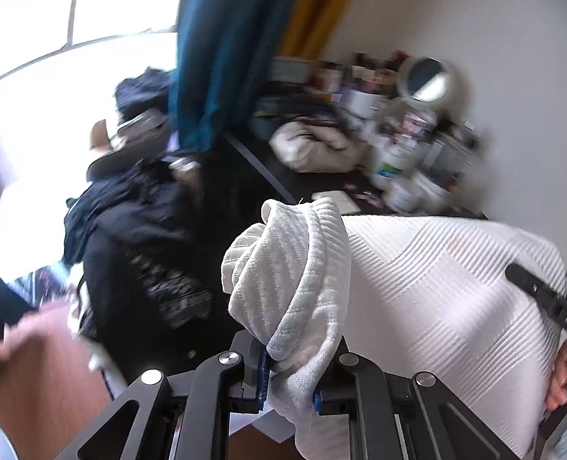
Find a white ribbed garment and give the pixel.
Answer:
(433, 285)

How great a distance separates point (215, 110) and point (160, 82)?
0.399 m

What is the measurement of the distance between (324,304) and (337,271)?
0.045ft

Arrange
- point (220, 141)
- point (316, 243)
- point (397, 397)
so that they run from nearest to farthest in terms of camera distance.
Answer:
1. point (397, 397)
2. point (316, 243)
3. point (220, 141)

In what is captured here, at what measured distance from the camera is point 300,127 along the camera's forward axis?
0.693 m

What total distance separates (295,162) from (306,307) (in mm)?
627

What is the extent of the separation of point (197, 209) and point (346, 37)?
33.01 inches

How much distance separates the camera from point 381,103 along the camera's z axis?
717 mm

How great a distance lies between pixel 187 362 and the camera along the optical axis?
43.9cm

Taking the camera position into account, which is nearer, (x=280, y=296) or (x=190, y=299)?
(x=280, y=296)

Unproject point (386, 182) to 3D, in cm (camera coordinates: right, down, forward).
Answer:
(31.0, -14.6, 70.9)

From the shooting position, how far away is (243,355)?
0.079 metres

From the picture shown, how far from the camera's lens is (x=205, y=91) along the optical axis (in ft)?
2.353

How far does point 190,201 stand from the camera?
0.585 m

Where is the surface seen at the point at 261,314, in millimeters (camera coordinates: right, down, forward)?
(-8, 28, 81)

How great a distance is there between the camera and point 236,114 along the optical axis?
0.781 metres

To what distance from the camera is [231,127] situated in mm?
814

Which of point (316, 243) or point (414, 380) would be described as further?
point (316, 243)
